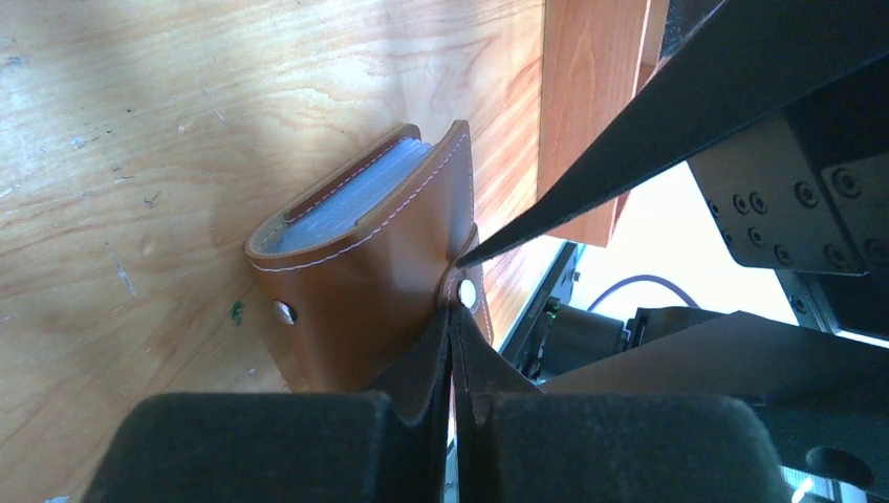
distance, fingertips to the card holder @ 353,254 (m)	0.058
